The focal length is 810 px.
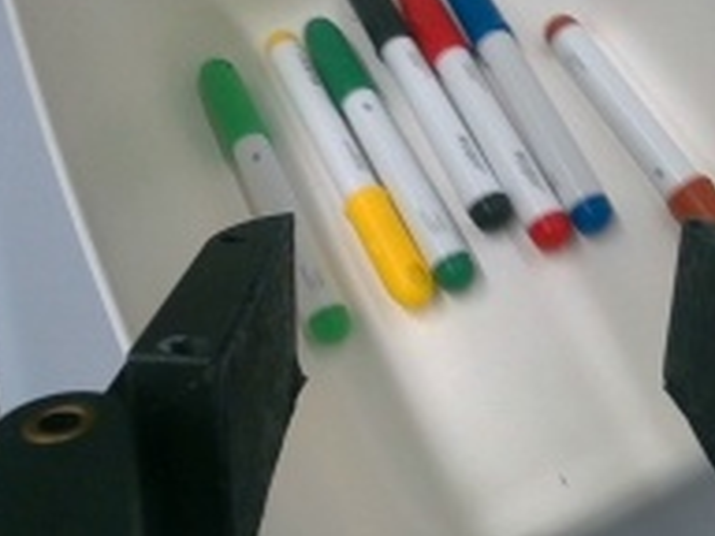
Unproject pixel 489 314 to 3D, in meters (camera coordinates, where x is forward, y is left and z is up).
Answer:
(0.281, -0.046, -0.016)

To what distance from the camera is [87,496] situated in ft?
0.206

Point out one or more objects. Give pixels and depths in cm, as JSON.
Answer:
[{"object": "green marker", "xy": [258, 165], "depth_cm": 30.6}, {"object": "black marker", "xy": [426, 94], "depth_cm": 30.2}, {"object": "blue marker", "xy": [530, 94], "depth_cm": 29.9}, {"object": "yellow marker", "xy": [340, 165], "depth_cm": 29.8}, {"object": "orange-capped marker", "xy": [631, 124], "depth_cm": 28.3}, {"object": "red marker", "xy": [474, 113], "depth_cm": 29.8}]

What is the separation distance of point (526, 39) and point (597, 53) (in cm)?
3.4

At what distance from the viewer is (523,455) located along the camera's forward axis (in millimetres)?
262

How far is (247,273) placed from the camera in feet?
0.294

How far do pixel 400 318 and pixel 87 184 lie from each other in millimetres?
143

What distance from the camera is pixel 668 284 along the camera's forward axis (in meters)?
0.271

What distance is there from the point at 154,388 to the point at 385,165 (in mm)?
228

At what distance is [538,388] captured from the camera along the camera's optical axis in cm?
26.8

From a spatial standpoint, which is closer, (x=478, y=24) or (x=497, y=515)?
(x=497, y=515)

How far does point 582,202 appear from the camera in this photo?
276 mm

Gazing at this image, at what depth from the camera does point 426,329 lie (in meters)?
0.283

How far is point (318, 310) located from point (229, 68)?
11.4 centimetres

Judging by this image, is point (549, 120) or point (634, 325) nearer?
point (634, 325)

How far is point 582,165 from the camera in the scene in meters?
0.284

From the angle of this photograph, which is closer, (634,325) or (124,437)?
(124,437)

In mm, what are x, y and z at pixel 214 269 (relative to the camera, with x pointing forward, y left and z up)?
(92, 16, 0)
